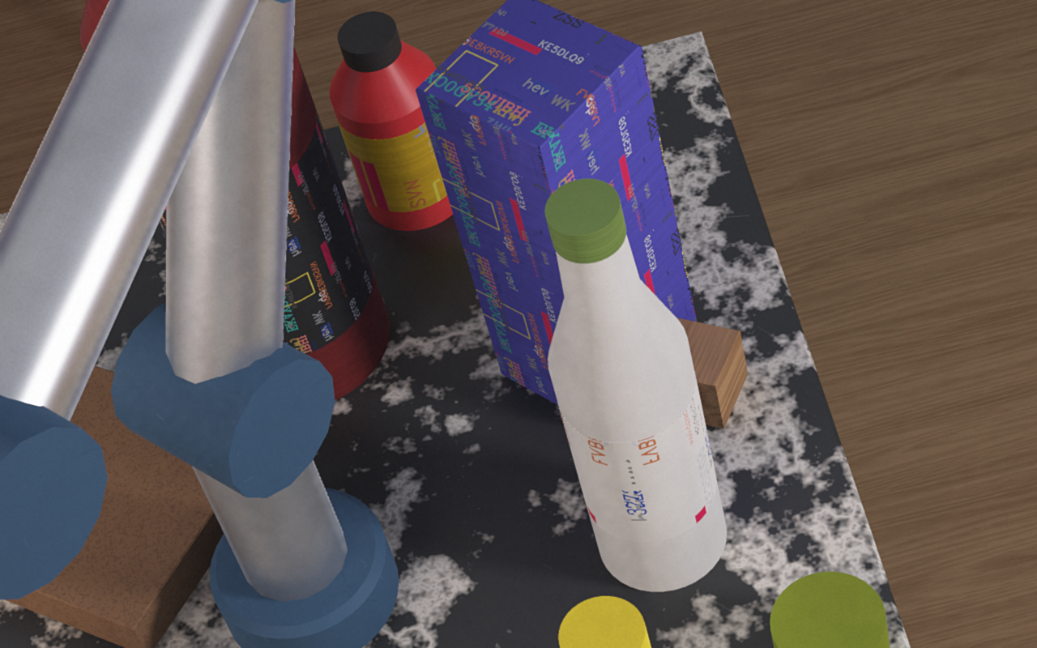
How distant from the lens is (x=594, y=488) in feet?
3.511

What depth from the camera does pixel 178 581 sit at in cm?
115.2

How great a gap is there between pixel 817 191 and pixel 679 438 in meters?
1.099

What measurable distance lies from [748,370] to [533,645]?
0.589 ft

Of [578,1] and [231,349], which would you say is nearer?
[231,349]

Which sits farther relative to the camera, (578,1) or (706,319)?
(578,1)

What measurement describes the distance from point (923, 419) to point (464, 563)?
0.865 meters

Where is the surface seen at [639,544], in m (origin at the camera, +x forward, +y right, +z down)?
(1.090, 0.054, 0.098)

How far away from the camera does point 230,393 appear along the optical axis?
0.994 m

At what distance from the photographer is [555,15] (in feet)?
3.529

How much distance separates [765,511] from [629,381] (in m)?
0.159

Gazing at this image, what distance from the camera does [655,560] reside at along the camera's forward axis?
1099mm

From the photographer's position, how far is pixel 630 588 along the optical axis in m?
1.123

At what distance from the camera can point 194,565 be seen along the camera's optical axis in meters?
1.161

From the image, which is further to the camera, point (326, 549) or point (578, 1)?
point (578, 1)

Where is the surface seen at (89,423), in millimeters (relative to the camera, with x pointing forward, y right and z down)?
(1212, -212, 49)

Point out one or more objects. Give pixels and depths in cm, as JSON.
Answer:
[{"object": "bottle", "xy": [387, 124], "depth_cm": 122.8}]

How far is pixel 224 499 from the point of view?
3.455ft
